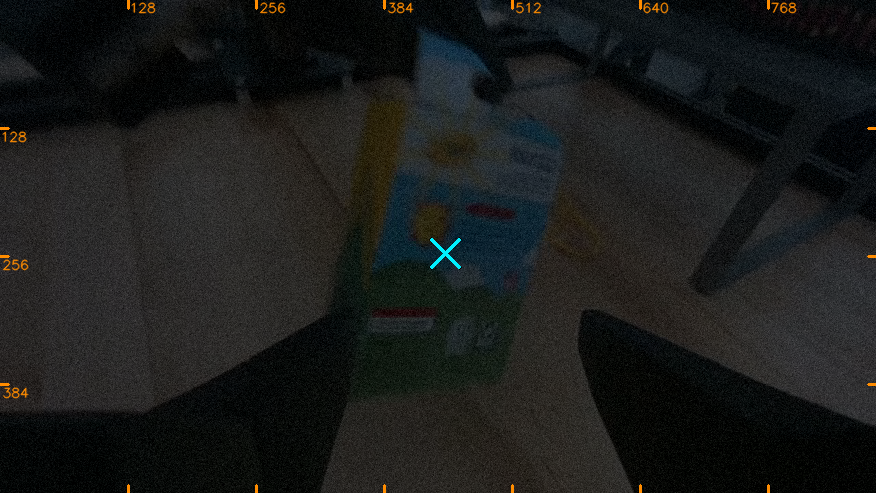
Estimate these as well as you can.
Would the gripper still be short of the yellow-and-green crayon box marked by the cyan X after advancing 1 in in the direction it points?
Yes
